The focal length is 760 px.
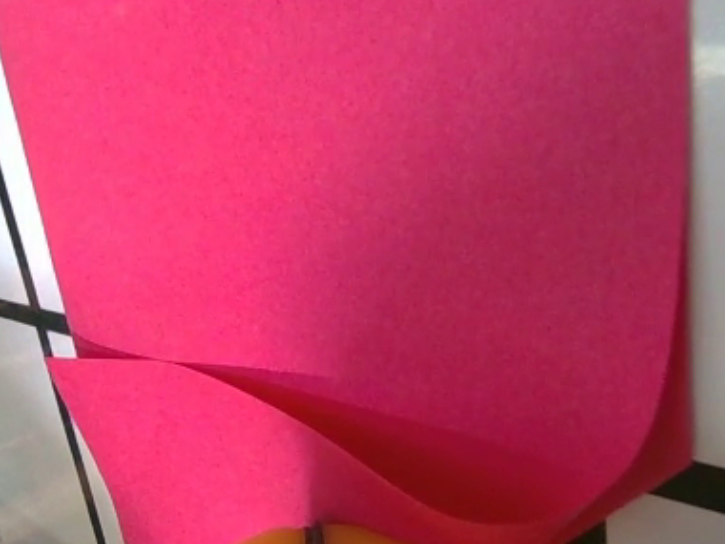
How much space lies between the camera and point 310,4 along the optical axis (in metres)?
0.070

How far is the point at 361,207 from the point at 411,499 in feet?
0.102

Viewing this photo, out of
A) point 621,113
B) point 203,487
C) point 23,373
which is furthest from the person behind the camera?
point 23,373

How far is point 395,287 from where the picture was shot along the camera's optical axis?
0.074m

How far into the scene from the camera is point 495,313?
67 millimetres

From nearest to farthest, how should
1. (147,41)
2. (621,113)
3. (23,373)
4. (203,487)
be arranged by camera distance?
(621,113)
(147,41)
(203,487)
(23,373)

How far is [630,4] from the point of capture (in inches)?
2.05

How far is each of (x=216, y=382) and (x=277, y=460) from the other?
0.52 inches

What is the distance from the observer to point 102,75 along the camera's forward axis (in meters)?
0.094

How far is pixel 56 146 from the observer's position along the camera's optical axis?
0.352ft

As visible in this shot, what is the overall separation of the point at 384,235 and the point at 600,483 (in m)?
0.029

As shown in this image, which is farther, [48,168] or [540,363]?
[48,168]

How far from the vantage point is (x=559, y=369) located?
64 millimetres

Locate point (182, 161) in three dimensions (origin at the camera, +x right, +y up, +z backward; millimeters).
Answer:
(-22, 13, -89)

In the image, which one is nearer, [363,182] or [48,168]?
[363,182]

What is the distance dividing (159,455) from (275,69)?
6.6cm

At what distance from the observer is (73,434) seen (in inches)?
5.34

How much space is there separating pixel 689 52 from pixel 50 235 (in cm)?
9.7

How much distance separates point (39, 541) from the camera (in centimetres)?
16.8

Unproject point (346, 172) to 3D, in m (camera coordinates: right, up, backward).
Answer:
(-0.002, 0.010, -0.074)

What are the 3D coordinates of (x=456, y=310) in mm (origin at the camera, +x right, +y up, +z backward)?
(9, -4, -70)

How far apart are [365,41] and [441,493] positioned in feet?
0.146

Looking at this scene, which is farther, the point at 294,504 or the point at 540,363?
the point at 294,504
